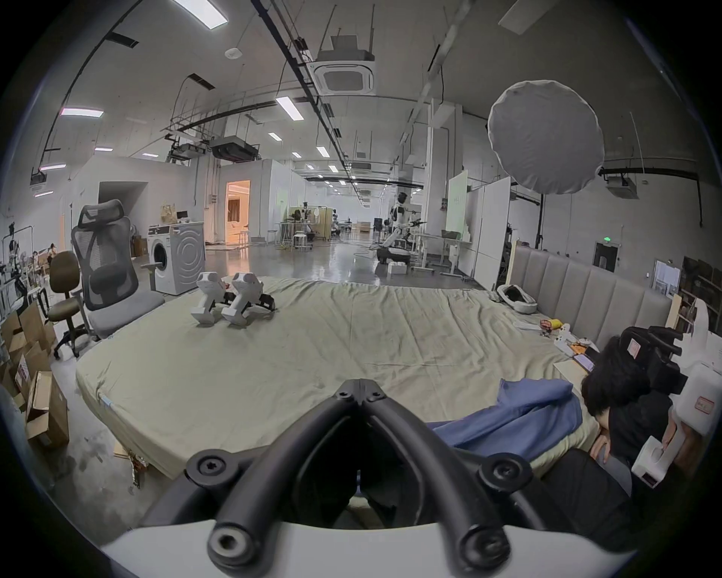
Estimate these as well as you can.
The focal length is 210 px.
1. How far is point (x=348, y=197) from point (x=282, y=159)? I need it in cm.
~294 centimetres
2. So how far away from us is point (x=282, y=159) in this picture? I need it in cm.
Close to 664 centimetres.
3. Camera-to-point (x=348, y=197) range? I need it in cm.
I'd say 715 centimetres.
